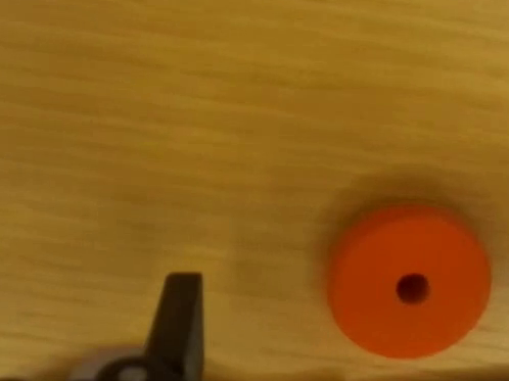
In this image, is the round orange block seen at (409, 278) narrower than 0.63 in? (Y/N) N
What is the depth value of the round orange block seen at (409, 278) (inches)? Round it. 7 in
